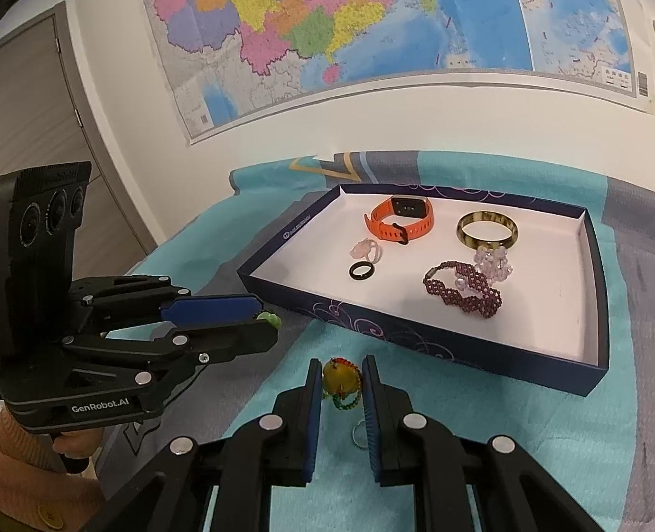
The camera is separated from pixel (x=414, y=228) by 27 cm.
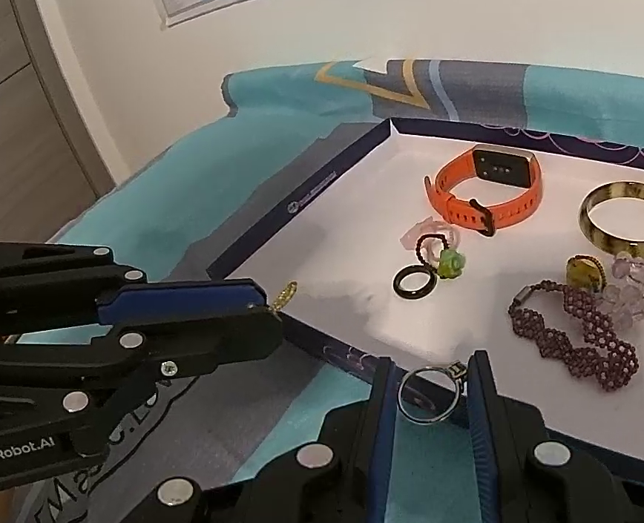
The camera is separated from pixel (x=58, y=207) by 129 cm.
